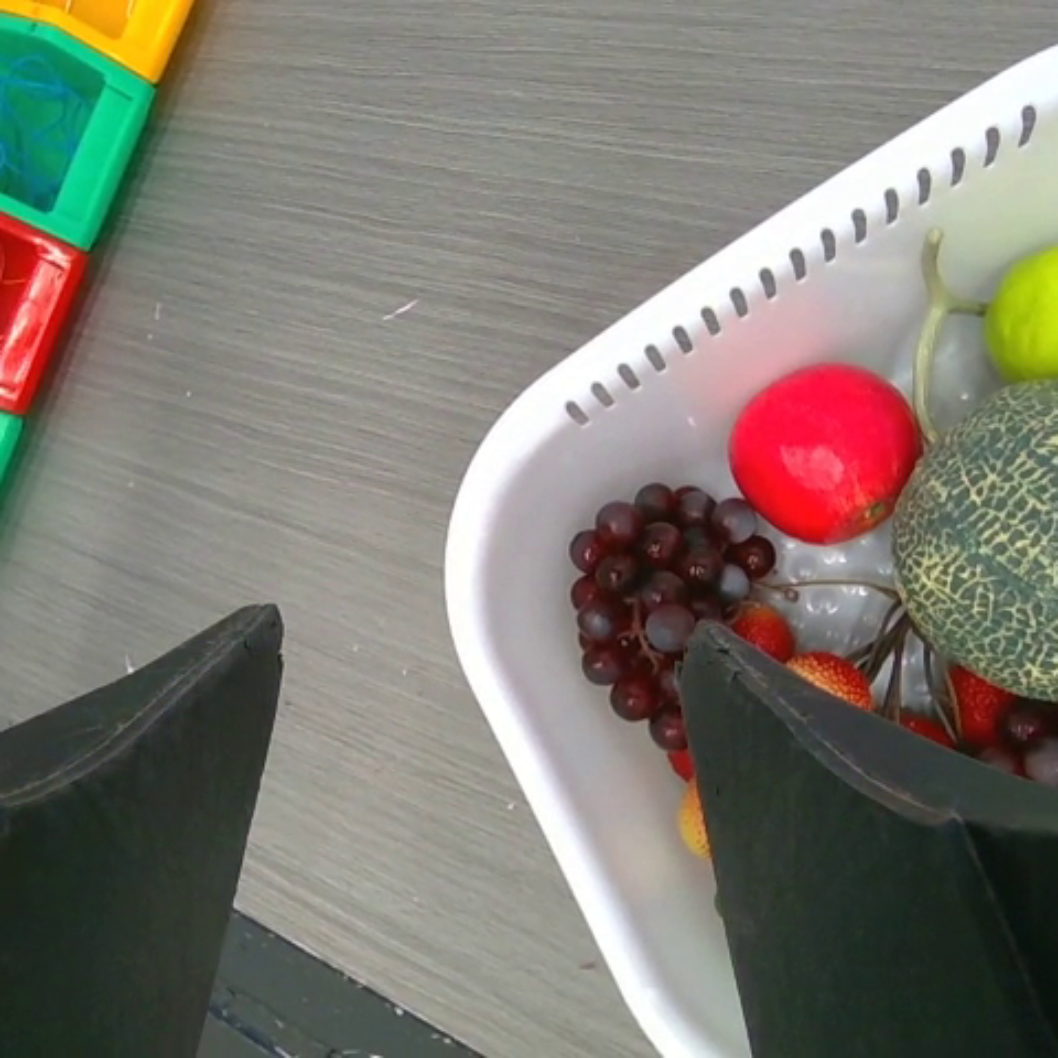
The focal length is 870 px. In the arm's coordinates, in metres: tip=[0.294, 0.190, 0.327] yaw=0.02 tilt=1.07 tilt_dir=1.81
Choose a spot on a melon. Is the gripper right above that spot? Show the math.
Melon: pixel (1045, 516)
Spot straight below the gripper: (711, 655)
Error right in the picture ≈ 0.126 m
Error up in the picture ≈ 0.043 m
Picture right, in the arm's axes = (cos(yaw), sin(yaw)) = (cos(0.02), sin(0.02)) = (1.000, 0.020)
Picture up, in the arm's axes = (-sin(yaw), cos(yaw)) = (-0.020, 1.000)
Move = error right × picture right + error up × picture up = 0.126 × (1.000, 0.020) + 0.043 × (-0.020, 1.000) = (0.125, 0.046) m
New position = tip + move = (0.294, 0.190) + (0.125, 0.046) = (0.419, 0.236) m
Distance to move = √(0.125² + 0.046²) = 0.133 m
Lined up (within 0.02 m)? 0.133 ≥ 0.02, so no
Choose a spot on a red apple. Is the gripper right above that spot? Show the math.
Red apple: pixel (825, 446)
Spot straight below the gripper: (711, 655)
Error right in the picture ≈ 0.059 m
Error up in the picture ≈ 0.084 m
Picture right, in the arm's axes = (cos(yaw), sin(yaw)) = (cos(0.02), sin(0.02)) = (1.000, 0.020)
Picture up, in the arm's axes = (-sin(yaw), cos(yaw)) = (-0.020, 1.000)
Move = error right × picture right + error up × picture up = 0.059 × (1.000, 0.020) + 0.084 × (-0.020, 1.000) = (0.057, 0.085) m
New position = tip + move = (0.294, 0.190) + (0.057, 0.085) = (0.351, 0.275) m
Distance to move = √(0.057² + 0.085²) = 0.102 m
Lined up (within 0.02 m)? 0.102 ≥ 0.02, so no
